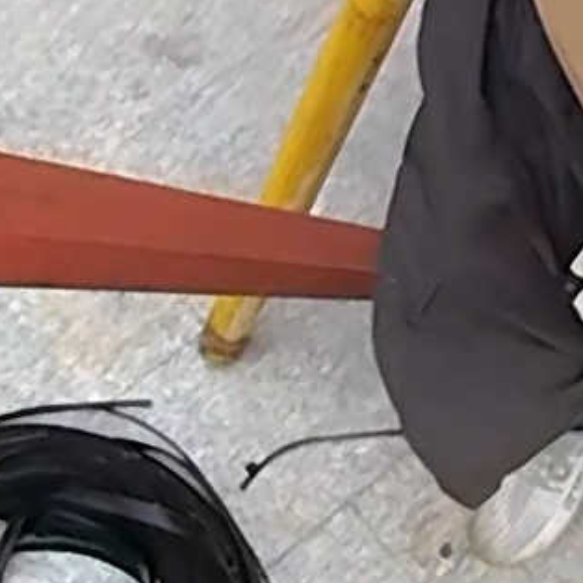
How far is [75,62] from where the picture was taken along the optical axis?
61.79 inches

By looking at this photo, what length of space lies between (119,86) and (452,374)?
36.67 inches

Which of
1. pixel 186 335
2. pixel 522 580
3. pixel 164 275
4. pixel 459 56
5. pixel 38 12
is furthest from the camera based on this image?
pixel 38 12

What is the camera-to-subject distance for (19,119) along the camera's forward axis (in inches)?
60.96

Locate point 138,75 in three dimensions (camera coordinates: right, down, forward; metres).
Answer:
(-0.213, -0.303, 1.560)

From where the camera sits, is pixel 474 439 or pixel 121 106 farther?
pixel 121 106

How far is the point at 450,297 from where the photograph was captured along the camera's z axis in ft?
2.118

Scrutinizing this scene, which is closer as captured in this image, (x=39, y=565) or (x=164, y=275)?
(x=164, y=275)

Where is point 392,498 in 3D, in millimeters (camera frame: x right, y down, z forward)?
(124, 254, 1318)

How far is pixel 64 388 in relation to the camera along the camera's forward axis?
55.63 inches

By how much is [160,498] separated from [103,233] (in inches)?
25.08

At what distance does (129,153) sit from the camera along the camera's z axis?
1.525 m

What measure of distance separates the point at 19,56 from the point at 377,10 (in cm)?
75.7

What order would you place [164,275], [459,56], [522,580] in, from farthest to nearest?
1. [522,580]
2. [164,275]
3. [459,56]

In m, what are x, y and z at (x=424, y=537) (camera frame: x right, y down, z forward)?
(0.161, 0.298, 1.296)

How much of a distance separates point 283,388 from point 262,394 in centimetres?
2.7

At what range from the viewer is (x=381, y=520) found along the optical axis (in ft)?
4.305

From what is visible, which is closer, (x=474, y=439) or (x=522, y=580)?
(x=474, y=439)

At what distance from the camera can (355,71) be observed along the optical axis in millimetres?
1022

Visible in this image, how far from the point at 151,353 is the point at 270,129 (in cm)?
35.2

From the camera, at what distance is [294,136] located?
1102 mm

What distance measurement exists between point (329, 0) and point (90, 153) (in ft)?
1.317

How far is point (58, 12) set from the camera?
5.237ft
